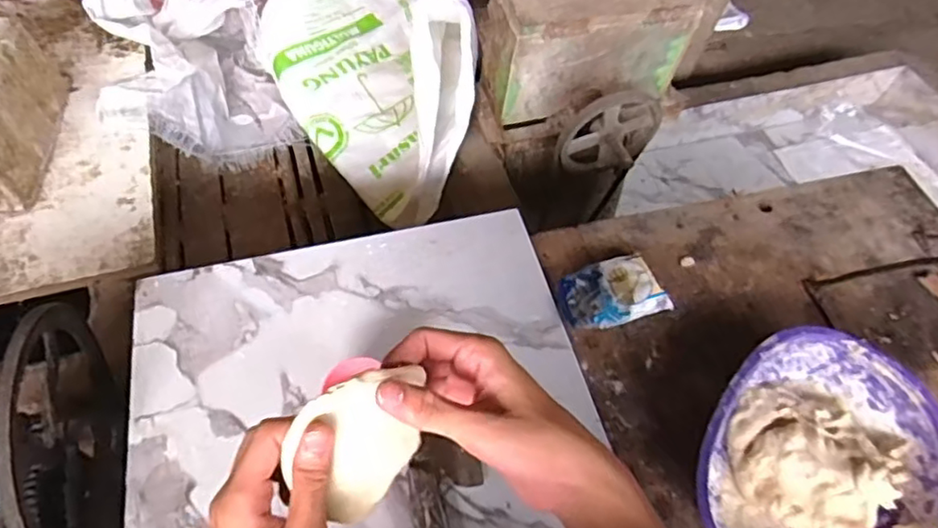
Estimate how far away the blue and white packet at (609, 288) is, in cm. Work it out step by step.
Edges: (561, 309), (657, 280)
Physical size ≈ 12.4 cm
Size in the image = √((657 - 561)² + (309 - 280)²) = 100 px
Focal length ≈ 630 px
Distance = focal length · physical size / size in the image = 630 · 12.4 / 100 = 78.1 cm
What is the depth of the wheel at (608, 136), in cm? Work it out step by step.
Edges: (639, 90), (576, 174)
Physical size ≈ 19.1 cm
Size in the image = √((639 - 576)² + (174 - 90)²) = 105 px
Distance = focal length · physical size / size in the image = 630 · 19.1 / 105 = 114.6 cm
